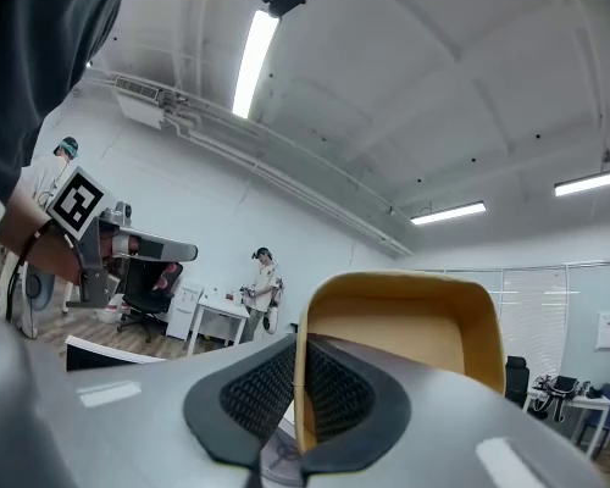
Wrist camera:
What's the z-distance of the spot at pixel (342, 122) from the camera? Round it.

2.7 metres

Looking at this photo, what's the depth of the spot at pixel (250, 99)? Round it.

1.6 metres

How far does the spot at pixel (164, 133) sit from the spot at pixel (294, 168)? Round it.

2.6 metres

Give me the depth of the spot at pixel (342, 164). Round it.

3.5 metres

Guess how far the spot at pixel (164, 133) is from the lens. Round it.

2.6 metres

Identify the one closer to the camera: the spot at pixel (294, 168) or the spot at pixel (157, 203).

The spot at pixel (157, 203)

